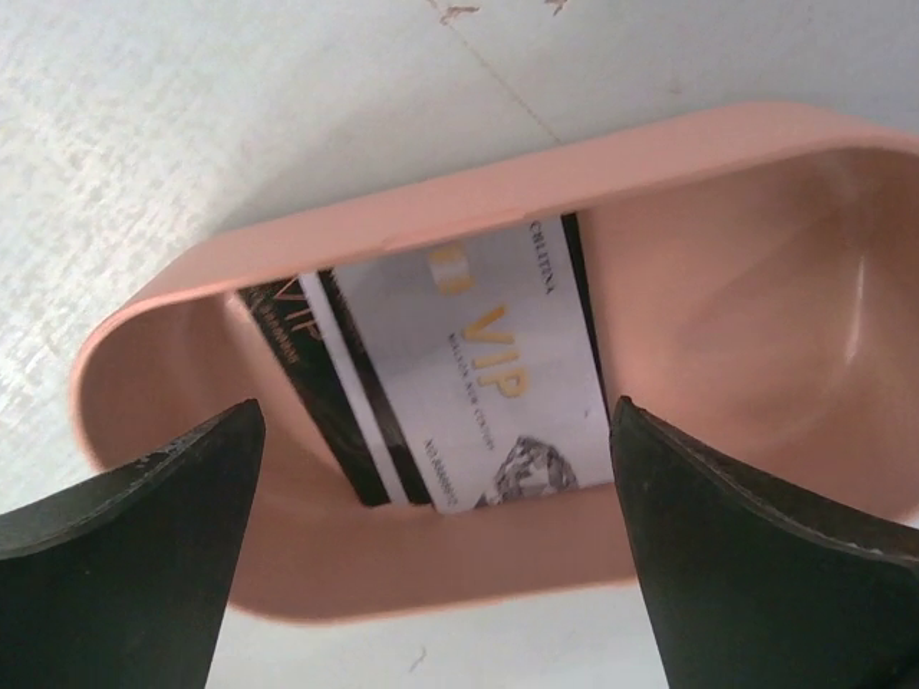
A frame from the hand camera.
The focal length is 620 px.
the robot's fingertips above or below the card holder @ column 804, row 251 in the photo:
below
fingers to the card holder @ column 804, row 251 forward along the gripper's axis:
0.027m
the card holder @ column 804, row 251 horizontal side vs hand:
right
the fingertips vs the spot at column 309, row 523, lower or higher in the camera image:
higher
